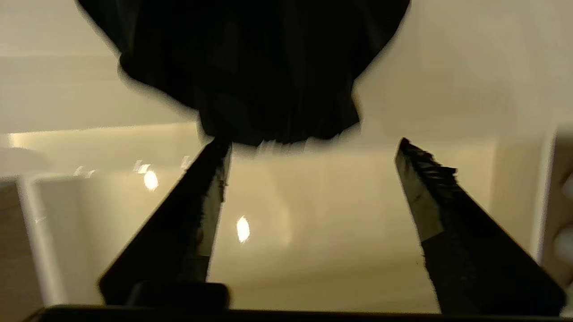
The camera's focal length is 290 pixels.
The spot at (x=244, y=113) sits 158 mm from the camera.
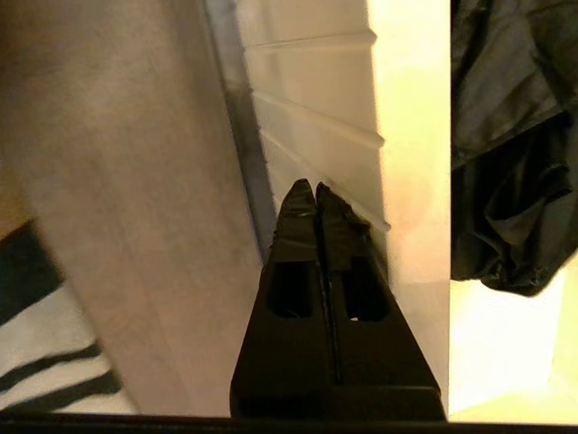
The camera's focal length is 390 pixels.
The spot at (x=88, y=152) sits 439 mm from the camera.
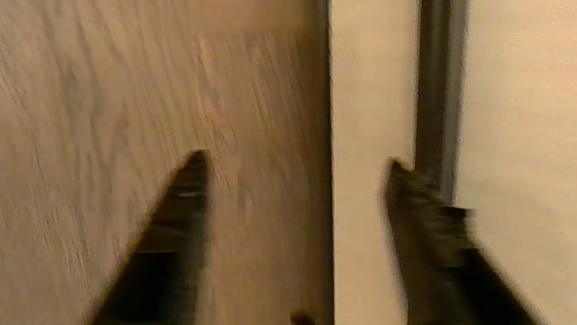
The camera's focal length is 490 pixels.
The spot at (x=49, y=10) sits 425 mm from the camera.
